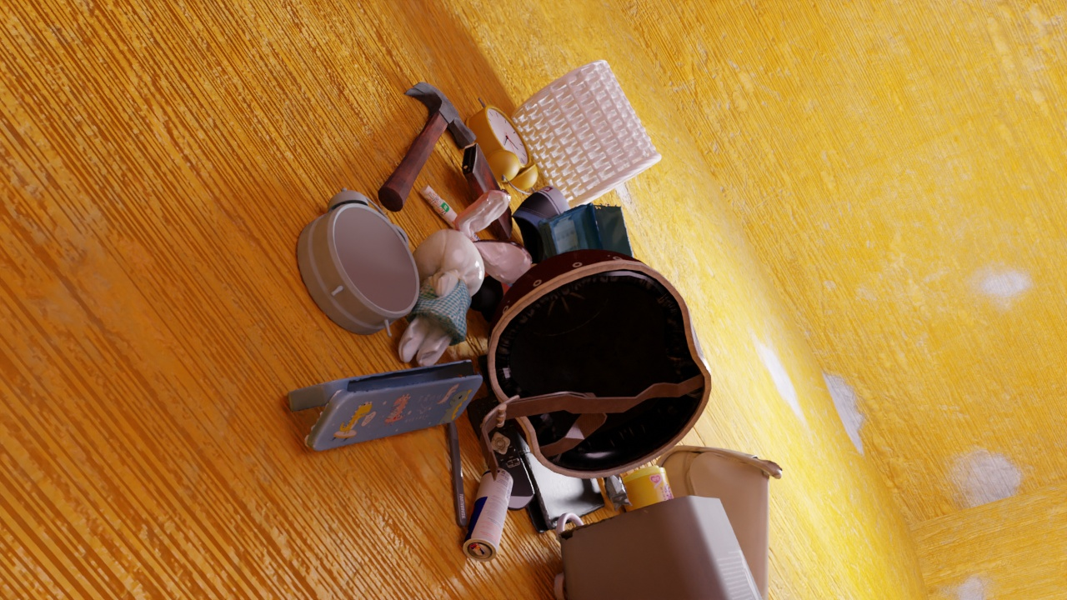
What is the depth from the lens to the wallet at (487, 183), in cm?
103.5
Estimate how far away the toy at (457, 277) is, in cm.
81.4
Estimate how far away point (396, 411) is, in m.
0.641
